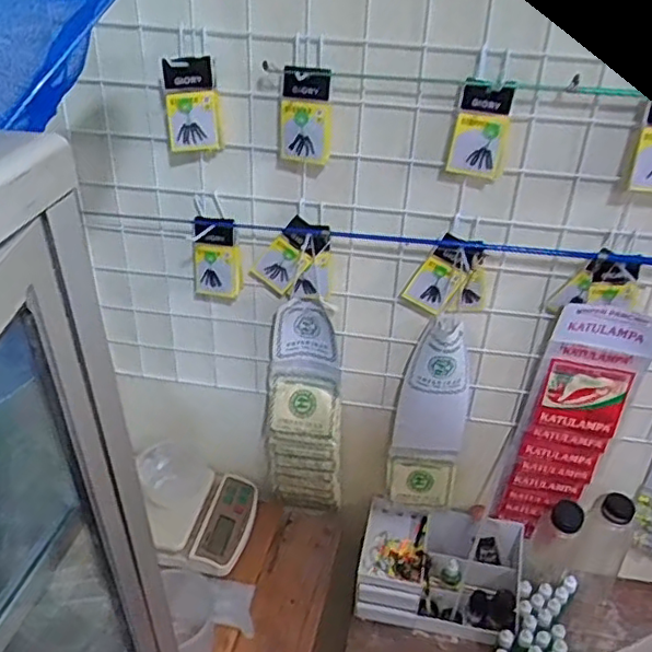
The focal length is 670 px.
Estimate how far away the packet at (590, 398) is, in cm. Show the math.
Endpoints: (541, 389), (625, 406)
Physical size ≈ 10.5 cm
Size in pixels = sqrt((625 - 541)^2 + (406 - 389)^2) = 86 px
Distance = focal length * physical size / size in pixels = 670 * 10.5 / 86 = 81.8 cm
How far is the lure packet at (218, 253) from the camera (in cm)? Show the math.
Endpoints: (215, 218), (219, 298)
Physical size ≈ 9.7 cm
Size in pixels = sqrt((219 - 215)^2 + (298 - 218)^2) = 80 px
Distance = focal length * physical size / size in pixels = 670 * 9.7 / 80 = 81.2 cm
